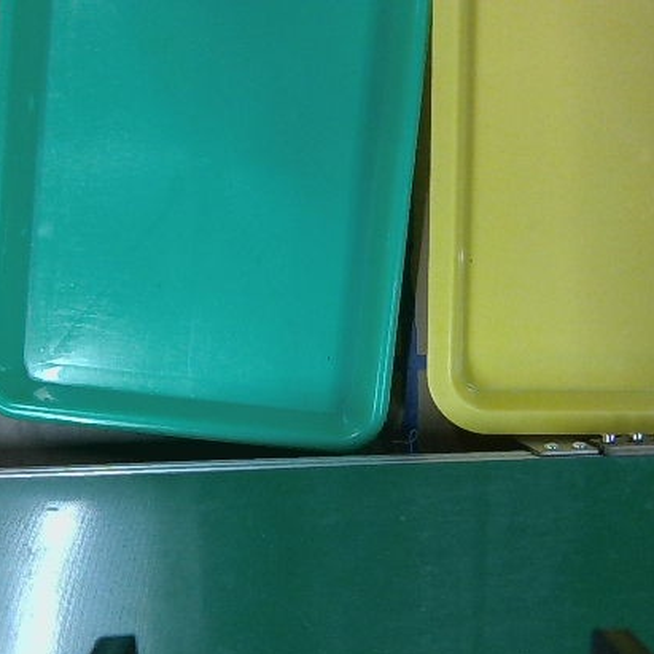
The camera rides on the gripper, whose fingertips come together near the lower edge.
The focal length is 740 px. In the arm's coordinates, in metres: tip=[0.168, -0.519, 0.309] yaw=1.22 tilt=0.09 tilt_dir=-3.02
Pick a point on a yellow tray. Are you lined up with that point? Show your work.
Yellow tray: pixel (621, 279)
Where the gripper would land: (346, 475)
Gap right in the image ≈ 0.170 m
Gap up in the image ≈ 0.108 m
Image right, in the arm's axes = (cos(yaw), sin(yaw)) = (cos(1.22), sin(1.22)) = (0.344, 0.939)
Image up, in the arm's axes = (-sin(yaw), cos(yaw)) = (-0.939, 0.344)
Move = gap right × image right + gap up × image up = 0.170 × (0.344, 0.939) + 0.108 × (-0.939, 0.344) = (-0.043, 0.197) m
Target = tip + move = (0.168, -0.519) + (-0.043, 0.197) = (0.125, -0.322) m
Distance to move = √((-0.043)² + 0.197²) = 0.202 m
Lined up (within 0.02 m)? 0.202 ≥ 0.02, so no
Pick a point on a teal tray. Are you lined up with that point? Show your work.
Teal tray: pixel (199, 167)
Where the gripper would land: (346, 475)
Gap right in the image ≈ -0.086 m
Gap up in the image ≈ 0.184 m
Image right, in the arm's axes = (cos(yaw), sin(yaw)) = (cos(1.22), sin(1.22)) = (0.344, 0.939)
Image up, in the arm's axes = (-sin(yaw), cos(yaw)) = (-0.939, 0.344)
Move = gap right × image right + gap up × image up = -0.086 × (0.344, 0.939) + 0.184 × (-0.939, 0.344) = (-0.202, -0.017) m
Target = tip + move = (0.168, -0.519) + (-0.202, -0.017) = (-0.034, -0.536) m
Distance to move = √((-0.202)² + (-0.017)²) = 0.203 m
Lined up (within 0.02 m)? 0.203 ≥ 0.02, so no
